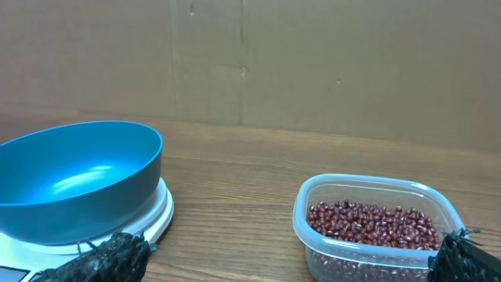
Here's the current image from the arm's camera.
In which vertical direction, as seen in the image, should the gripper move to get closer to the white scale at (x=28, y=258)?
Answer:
down
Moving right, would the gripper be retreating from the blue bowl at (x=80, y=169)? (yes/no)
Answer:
yes
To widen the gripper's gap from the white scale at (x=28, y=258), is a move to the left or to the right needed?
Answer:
right
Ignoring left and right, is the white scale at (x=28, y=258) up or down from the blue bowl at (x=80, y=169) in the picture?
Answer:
down
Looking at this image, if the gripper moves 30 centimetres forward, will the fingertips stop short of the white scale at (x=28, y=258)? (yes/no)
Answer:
no
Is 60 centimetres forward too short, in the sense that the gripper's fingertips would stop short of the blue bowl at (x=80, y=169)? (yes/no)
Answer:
no
